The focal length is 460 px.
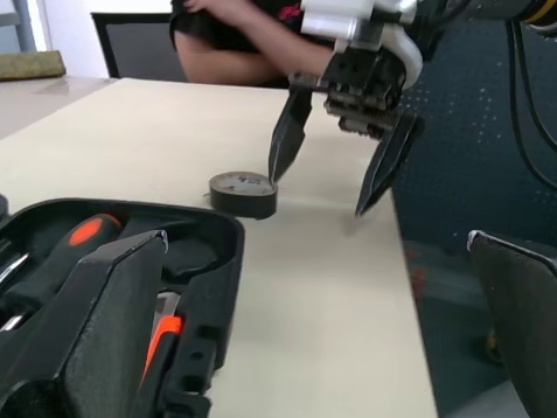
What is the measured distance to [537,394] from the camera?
0.076 metres

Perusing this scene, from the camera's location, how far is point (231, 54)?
880 mm

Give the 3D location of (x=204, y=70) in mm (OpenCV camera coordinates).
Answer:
(-140, -264, 890)

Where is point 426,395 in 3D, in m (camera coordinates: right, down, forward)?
(0.066, 0.084, 0.203)

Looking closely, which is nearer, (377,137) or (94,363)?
(94,363)

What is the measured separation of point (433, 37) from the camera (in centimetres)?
30.8

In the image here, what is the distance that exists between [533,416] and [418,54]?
26.0 centimetres

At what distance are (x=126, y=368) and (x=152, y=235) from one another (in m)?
0.030

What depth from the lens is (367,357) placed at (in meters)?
0.220

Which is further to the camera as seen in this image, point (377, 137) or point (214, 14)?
point (214, 14)

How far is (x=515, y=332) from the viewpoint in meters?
0.084

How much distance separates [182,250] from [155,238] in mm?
167

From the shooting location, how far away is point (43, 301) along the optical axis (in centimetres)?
21.0

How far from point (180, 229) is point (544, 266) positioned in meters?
0.224

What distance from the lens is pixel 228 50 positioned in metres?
0.896

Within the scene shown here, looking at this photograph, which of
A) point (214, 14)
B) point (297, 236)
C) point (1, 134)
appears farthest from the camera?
point (214, 14)

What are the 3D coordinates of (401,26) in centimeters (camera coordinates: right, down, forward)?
(7.5, -11.1, 28.2)

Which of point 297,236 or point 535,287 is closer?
point 535,287

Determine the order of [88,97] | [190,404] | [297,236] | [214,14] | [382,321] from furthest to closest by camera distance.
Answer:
[214,14], [88,97], [297,236], [382,321], [190,404]

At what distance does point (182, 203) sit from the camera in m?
0.344

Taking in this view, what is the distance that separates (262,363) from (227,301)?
3.3 centimetres

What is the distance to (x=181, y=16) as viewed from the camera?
89.0cm

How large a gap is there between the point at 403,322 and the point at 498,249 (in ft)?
0.532
